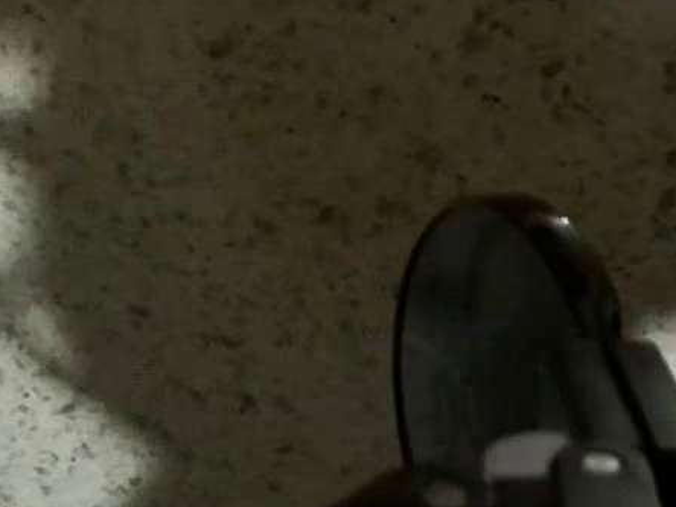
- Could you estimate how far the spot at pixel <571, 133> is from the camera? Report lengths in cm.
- Roughly 33.5 cm
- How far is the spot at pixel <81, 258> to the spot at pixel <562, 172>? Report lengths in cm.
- Roughly 16.6 cm
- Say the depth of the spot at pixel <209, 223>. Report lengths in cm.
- Roughly 37.3 cm
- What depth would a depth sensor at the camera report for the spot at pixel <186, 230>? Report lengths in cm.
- Roughly 37.6 cm
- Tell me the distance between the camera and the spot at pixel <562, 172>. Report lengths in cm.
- Roughly 34.2 cm
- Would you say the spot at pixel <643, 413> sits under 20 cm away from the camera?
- Yes
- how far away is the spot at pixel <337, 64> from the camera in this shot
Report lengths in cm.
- Roughly 33.9 cm
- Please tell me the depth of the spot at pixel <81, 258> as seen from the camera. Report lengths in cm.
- Roughly 38.9 cm
